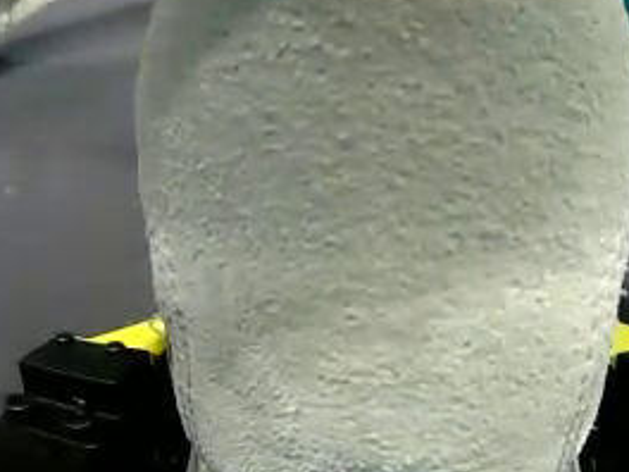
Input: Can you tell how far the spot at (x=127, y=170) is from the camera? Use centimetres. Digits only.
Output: 22
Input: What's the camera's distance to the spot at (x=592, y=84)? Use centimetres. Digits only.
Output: 5
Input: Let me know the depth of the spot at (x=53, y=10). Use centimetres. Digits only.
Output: 49
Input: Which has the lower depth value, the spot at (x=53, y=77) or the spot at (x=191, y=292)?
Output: spot at (x=191, y=292)
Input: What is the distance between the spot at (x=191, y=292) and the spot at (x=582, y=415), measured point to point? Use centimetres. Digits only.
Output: 6
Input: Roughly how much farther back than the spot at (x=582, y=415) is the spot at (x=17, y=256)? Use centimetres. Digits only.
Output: 12
